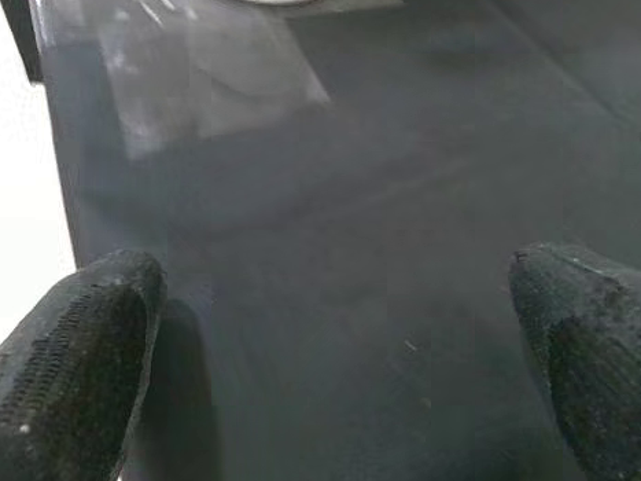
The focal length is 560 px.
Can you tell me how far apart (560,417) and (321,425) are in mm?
45

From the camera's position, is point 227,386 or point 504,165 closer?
point 227,386

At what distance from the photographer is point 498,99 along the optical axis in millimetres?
186

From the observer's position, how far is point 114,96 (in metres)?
0.165

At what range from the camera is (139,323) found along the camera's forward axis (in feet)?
0.276

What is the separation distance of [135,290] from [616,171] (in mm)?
150

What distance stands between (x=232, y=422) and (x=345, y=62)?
0.418 ft

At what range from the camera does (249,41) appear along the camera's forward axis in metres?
0.190

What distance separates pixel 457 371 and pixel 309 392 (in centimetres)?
3.2

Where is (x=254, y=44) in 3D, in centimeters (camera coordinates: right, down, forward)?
(-2.3, -6.8, 19.0)

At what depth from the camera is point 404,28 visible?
0.672 feet

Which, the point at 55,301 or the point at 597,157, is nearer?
the point at 55,301

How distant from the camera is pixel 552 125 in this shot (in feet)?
0.593

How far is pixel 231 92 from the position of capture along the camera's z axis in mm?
173

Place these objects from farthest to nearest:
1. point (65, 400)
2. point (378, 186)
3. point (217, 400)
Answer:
point (378, 186)
point (217, 400)
point (65, 400)

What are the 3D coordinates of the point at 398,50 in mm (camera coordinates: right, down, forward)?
(28, -68, 196)

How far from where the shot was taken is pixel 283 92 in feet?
0.576

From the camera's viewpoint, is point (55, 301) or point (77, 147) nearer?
point (55, 301)

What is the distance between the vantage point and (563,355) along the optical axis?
0.082 m

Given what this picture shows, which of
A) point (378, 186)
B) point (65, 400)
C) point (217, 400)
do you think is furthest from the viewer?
point (378, 186)

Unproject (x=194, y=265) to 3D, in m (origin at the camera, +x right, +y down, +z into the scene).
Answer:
(-0.030, 0.006, 0.130)

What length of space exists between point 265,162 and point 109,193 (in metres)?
0.043

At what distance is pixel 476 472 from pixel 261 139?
4.02 inches
